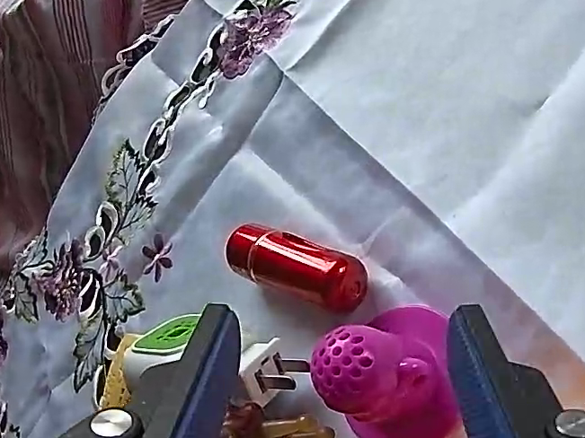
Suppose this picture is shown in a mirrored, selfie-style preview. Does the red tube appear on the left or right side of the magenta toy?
right

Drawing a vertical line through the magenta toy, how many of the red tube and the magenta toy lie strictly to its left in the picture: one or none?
one

